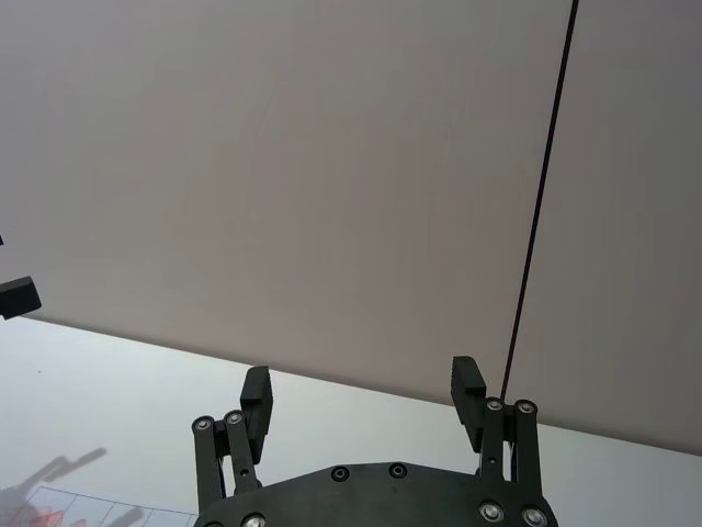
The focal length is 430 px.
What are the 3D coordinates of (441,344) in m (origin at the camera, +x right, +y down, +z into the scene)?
(0.090, 0.079, 0.426)

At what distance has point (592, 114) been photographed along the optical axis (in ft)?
1.031

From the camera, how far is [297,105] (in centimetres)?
37.9

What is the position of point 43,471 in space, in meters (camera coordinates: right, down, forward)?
(-0.262, 0.178, 0.366)

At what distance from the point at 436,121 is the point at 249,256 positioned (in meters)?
0.232

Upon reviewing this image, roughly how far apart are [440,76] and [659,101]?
0.154 meters

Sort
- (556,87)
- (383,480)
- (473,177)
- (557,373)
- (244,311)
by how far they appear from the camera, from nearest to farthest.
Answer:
(383,480)
(556,87)
(473,177)
(557,373)
(244,311)

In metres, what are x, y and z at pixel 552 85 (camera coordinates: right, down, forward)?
(0.149, -0.131, 0.315)

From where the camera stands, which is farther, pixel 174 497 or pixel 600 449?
pixel 600 449

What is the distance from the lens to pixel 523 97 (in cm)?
32.4

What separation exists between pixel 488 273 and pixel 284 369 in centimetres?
25.6

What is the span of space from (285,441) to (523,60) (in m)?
0.375

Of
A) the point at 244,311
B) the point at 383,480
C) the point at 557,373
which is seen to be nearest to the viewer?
the point at 383,480

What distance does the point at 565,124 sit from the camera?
0.322 meters

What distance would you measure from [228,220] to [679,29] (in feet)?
1.294

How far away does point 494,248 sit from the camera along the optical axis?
0.374 metres

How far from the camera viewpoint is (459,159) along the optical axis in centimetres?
35.5

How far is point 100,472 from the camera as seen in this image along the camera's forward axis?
0.365 m

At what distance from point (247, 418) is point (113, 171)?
0.422 metres

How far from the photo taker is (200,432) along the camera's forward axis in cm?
13.6

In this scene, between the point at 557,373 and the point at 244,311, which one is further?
the point at 244,311

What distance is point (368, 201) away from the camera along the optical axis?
1.290 feet

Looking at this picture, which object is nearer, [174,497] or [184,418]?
[174,497]
